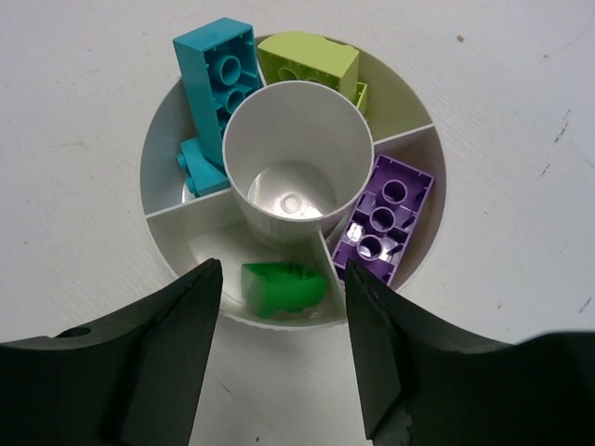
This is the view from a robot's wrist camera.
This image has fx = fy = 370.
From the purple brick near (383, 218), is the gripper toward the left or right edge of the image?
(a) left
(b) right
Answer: (a)
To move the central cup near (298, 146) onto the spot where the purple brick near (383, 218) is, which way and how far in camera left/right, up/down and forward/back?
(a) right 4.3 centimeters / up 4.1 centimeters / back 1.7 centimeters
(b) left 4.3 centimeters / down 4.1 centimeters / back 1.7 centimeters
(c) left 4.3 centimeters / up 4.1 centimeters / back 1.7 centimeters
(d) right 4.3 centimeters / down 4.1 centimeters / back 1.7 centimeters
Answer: (d)
